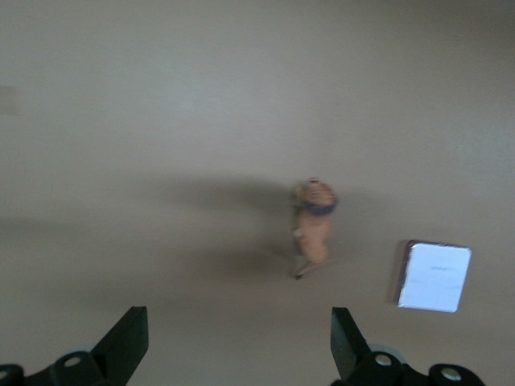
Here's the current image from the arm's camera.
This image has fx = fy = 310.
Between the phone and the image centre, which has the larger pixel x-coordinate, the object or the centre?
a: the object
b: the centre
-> a
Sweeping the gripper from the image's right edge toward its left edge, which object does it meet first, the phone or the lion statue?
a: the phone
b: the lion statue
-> a
